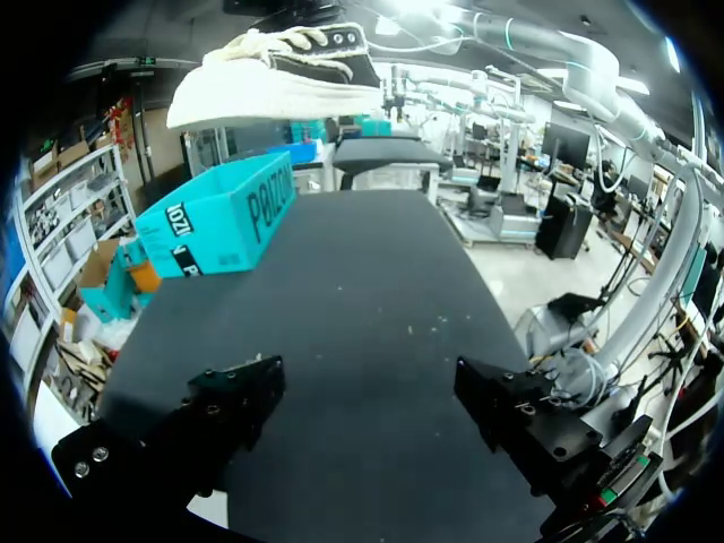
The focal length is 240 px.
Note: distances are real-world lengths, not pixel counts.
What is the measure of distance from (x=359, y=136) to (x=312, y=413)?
2.871m

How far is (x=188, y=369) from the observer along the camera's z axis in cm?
24.8

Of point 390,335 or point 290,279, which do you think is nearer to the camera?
point 390,335

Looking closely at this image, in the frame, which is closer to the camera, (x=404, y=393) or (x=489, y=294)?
(x=404, y=393)

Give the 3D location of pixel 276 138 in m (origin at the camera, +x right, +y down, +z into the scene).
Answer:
(-0.656, -1.002, 1.423)

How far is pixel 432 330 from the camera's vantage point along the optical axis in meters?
0.308

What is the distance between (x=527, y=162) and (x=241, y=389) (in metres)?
2.591

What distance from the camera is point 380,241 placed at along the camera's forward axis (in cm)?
48.9

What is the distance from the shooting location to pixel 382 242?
486 mm

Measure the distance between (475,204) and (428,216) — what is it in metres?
1.799

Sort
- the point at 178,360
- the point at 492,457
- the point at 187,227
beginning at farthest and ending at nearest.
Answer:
the point at 187,227 → the point at 178,360 → the point at 492,457

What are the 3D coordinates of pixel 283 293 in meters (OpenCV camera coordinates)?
(-0.136, 0.025, 0.370)

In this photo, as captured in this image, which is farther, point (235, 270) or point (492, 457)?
point (235, 270)

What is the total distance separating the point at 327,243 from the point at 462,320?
0.303 meters

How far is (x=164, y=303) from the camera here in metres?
0.347

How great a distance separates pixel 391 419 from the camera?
21.7cm

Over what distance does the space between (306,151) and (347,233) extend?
114.5cm

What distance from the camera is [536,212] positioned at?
1663 millimetres

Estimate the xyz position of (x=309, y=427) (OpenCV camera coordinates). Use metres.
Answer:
(-0.061, 0.155, 0.209)

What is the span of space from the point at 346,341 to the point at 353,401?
0.276ft

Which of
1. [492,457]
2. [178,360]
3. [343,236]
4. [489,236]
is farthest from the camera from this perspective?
[489,236]

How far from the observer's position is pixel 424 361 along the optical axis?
0.272 metres

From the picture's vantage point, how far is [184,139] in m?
2.193
